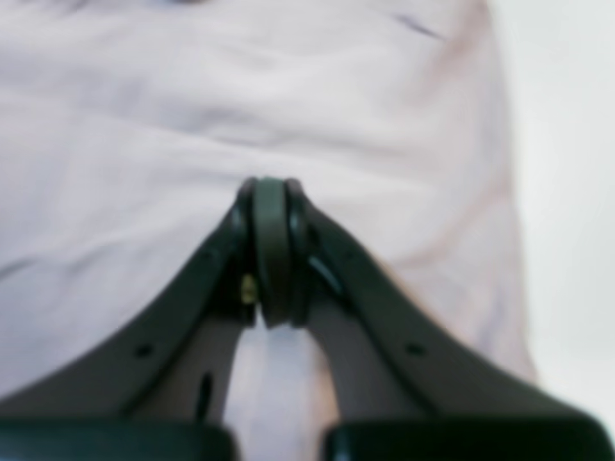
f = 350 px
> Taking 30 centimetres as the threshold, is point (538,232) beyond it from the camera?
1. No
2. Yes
1.
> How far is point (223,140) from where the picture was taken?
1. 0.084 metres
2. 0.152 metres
2.
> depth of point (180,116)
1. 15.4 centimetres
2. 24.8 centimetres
1.
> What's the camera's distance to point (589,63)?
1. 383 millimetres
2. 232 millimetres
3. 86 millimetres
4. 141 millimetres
4.
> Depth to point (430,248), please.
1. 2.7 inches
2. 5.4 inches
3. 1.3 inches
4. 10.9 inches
2.
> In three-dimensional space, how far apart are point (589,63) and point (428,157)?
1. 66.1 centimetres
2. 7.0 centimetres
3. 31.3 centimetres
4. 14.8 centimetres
2.
